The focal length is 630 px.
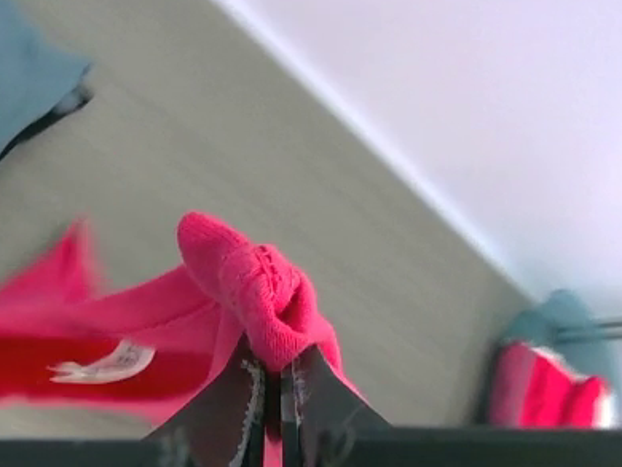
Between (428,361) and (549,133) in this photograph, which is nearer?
(549,133)

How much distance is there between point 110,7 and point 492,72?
387mm

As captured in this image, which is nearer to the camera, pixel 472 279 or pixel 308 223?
pixel 308 223

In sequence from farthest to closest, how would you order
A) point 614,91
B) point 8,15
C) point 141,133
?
point 614,91 → point 141,133 → point 8,15

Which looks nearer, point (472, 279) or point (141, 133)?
point (141, 133)

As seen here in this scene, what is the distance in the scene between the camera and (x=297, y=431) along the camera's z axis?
0.08 metres

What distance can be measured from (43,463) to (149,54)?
62.3 centimetres

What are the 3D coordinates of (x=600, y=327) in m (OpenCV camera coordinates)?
(0.468, 0.153, 1.017)

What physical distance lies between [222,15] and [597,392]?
27.96 inches

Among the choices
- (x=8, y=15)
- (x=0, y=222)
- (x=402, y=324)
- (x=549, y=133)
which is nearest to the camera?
(x=8, y=15)

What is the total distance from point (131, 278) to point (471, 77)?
16.11 inches

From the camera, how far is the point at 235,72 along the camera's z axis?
2.239ft

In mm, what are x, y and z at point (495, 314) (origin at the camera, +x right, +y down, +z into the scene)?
(274, 122, 937)

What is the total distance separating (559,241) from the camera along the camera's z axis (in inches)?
34.14

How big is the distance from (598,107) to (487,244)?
296 millimetres

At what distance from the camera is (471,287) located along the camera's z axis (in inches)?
35.77

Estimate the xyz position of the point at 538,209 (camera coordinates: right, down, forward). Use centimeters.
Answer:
(29.6, -3.0, 82.5)

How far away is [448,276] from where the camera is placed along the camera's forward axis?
87.6 cm

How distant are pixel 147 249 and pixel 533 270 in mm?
613

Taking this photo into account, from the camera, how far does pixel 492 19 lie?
616 millimetres

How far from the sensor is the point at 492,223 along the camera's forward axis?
2.872 ft

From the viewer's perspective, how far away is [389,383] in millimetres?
745

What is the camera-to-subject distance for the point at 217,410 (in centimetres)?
8.9
